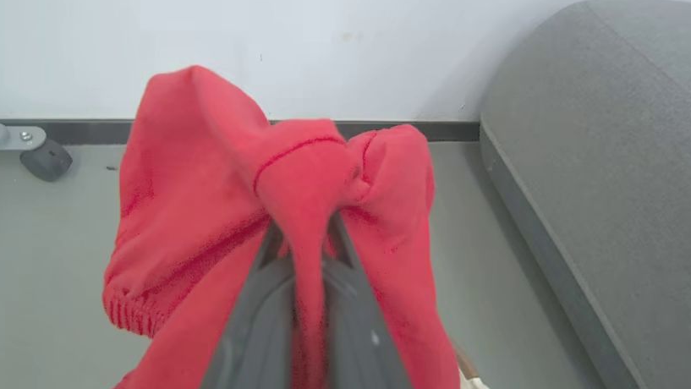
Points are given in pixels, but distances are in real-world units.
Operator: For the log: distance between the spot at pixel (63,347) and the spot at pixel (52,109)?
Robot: 35.3 centimetres
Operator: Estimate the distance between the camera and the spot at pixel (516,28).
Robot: 66.3 centimetres
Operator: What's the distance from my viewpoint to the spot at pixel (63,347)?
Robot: 44.3 centimetres
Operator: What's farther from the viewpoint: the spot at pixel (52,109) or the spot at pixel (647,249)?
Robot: The spot at pixel (52,109)
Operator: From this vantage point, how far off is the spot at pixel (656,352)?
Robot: 44.8 centimetres
